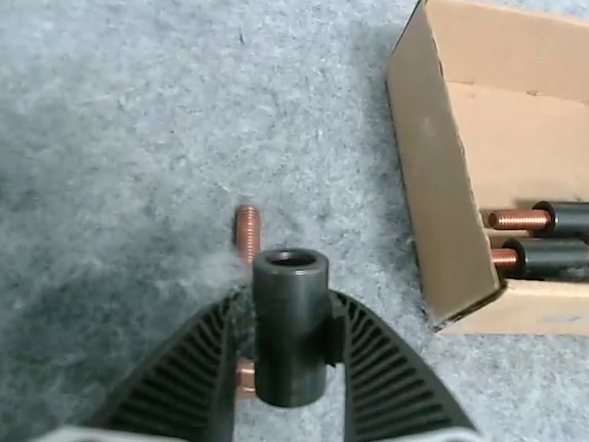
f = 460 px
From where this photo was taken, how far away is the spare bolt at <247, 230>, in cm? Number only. 18.4
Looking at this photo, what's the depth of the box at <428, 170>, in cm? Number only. 19.4
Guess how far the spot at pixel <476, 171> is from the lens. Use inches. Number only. 9.1
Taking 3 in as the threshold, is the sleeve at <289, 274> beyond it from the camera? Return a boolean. true
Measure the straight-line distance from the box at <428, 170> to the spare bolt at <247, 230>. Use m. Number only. 0.080
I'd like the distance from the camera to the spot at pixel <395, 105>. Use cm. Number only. 23.2
